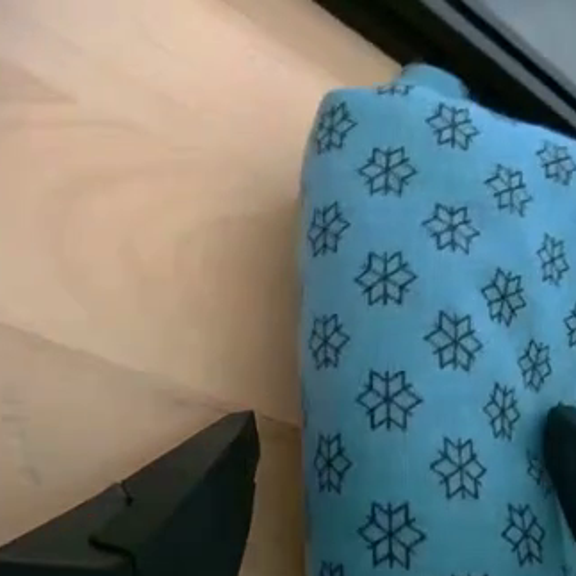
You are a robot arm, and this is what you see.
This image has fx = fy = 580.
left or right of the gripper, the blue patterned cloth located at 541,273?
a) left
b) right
b
